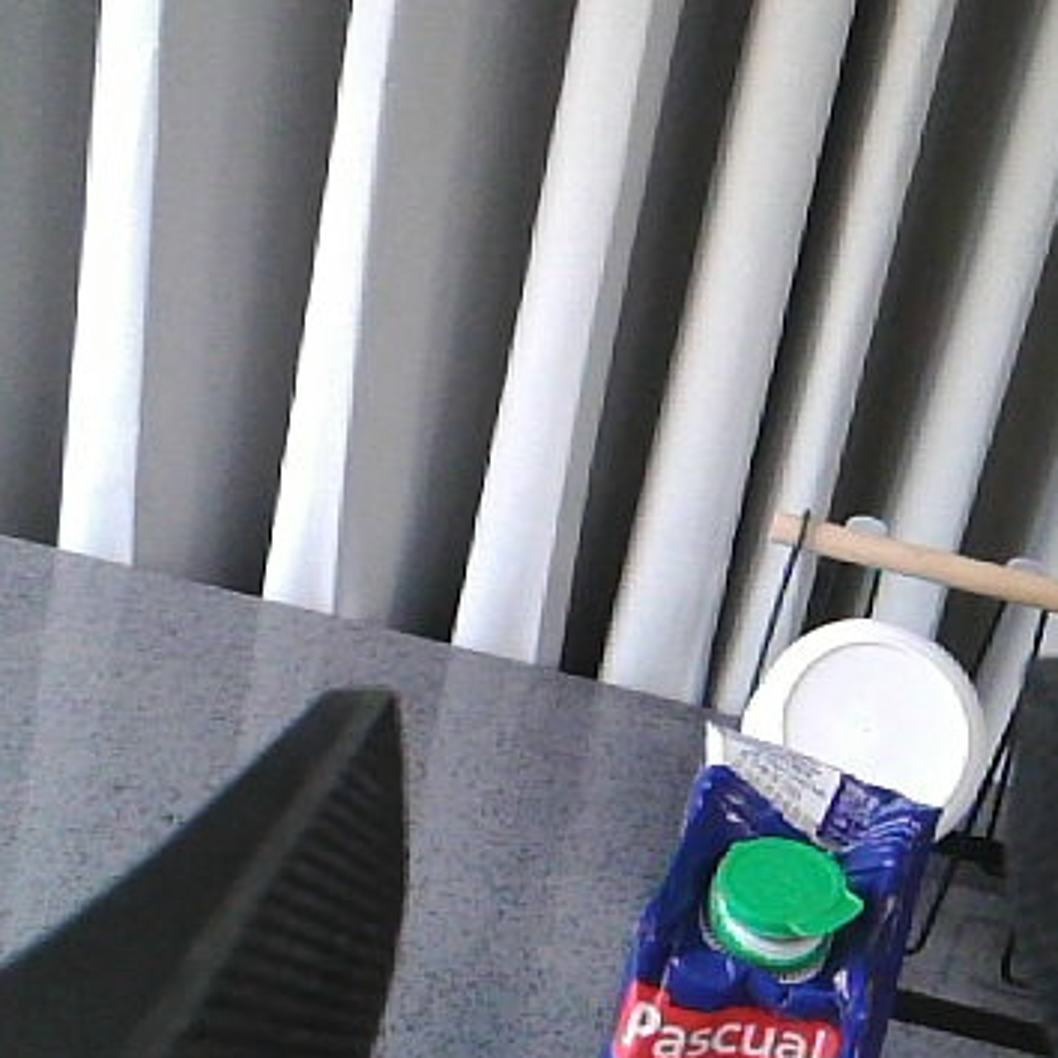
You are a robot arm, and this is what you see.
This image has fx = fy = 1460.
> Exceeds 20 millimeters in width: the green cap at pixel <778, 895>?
Yes
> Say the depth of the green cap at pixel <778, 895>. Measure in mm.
About 343 millimeters
